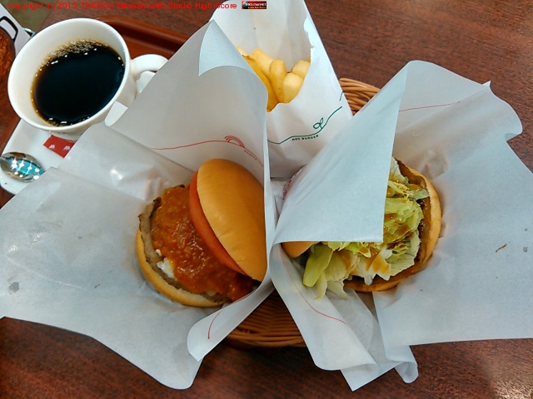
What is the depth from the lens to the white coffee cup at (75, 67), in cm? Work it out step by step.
Opposite edges: (23, 46), (128, 106)
Actual size across the view ~ 9.0 cm
Apparent size = sqrt((128 - 23)**2 + (106 - 46)**2) = 121 px
Focal length ~ 460 px
Depth = focal length * actual size / apparent size = 460 * 9.0 / 121 = 34.2 cm
